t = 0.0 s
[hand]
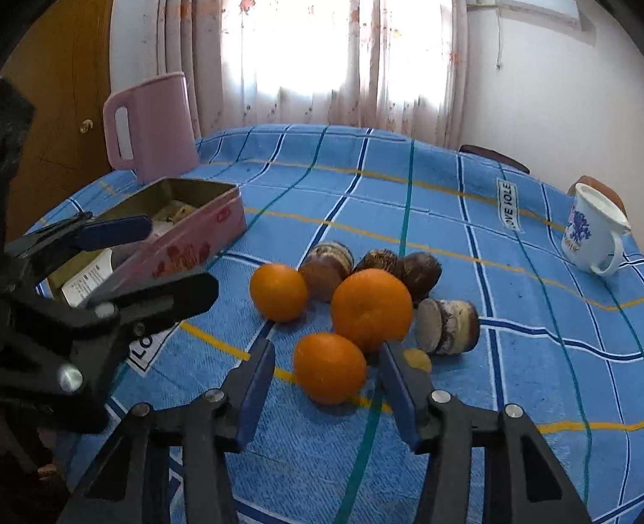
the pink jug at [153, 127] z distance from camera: 35.7 centimetres
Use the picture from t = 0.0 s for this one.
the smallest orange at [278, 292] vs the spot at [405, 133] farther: The spot at [405, 133]
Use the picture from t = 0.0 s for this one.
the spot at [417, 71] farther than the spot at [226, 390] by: 133.5 centimetres
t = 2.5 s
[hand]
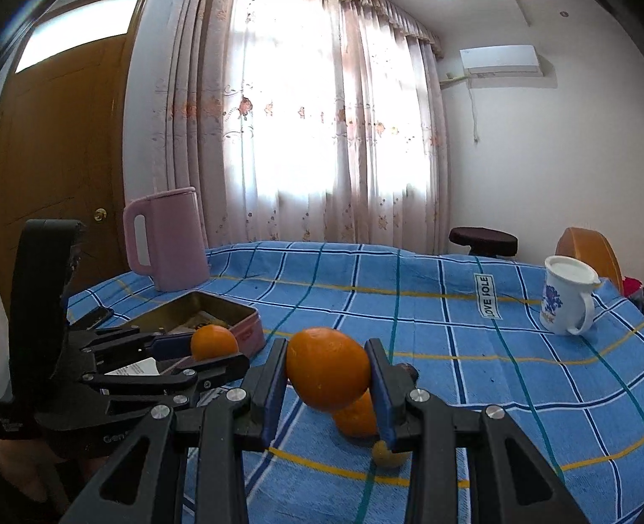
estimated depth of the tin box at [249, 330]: 28.0 centimetres
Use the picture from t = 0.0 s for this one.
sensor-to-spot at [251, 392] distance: 7.6 centimetres
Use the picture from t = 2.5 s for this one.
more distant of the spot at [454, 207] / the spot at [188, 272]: The spot at [454, 207]
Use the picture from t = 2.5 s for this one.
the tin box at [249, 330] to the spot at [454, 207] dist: 255.3 centimetres
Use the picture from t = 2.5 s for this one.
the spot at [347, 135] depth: 139.9 centimetres
